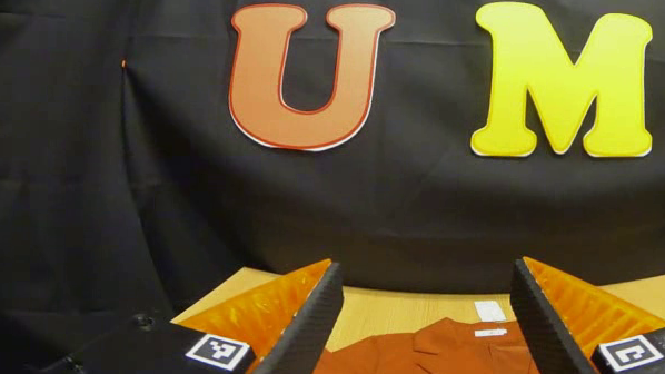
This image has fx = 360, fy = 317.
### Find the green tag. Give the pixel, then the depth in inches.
Green tag not visible

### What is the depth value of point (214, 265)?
Around 32.7 inches

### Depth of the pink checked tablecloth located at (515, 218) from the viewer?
Not visible

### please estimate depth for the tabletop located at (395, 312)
Around 26.0 inches

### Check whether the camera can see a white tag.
Yes

